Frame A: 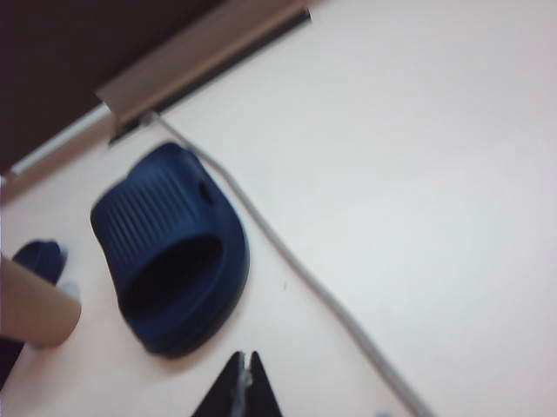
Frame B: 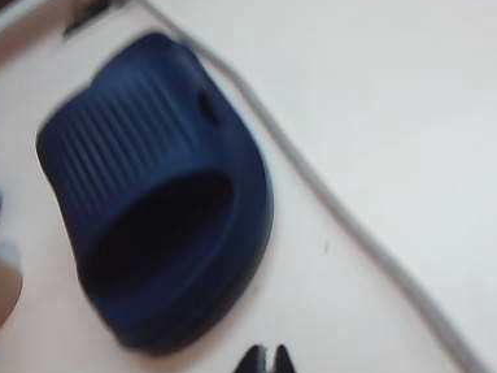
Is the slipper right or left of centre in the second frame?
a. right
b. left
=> b
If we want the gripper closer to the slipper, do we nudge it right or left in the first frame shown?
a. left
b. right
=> a
